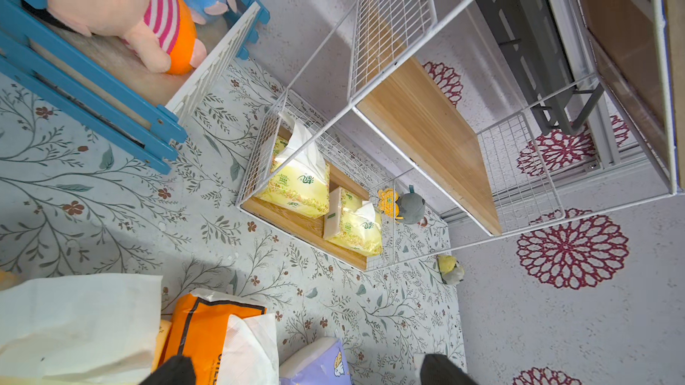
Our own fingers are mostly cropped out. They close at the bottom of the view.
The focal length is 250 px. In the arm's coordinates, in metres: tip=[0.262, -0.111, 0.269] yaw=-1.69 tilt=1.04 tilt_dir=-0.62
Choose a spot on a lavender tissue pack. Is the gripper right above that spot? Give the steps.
Lavender tissue pack: pixel (315, 378)
Going straight down, the gripper lands at: (165, 348)
Gap right in the picture: about 0.163 m
Gap up in the picture: about -0.037 m
Picture right, in the arm's axes = (cos(yaw), sin(yaw)) = (cos(-1.69), sin(-1.69)) = (-0.119, -0.993)
Picture up, in the arm's axes = (-sin(yaw), cos(yaw)) = (0.993, -0.119)
Move = gap right * picture right + gap up * picture up = 0.163 * (-0.119, -0.993) + (-0.037) * (0.993, -0.119) = (-0.056, -0.157) m
Target = tip + move = (0.262, -0.111) + (-0.056, -0.157) = (0.206, -0.268) m
Length of the move = sqrt((-0.056)^2 + (-0.157)^2) = 0.167 m
Lined up (within 0.02 m)? 0.167 >= 0.02, so no
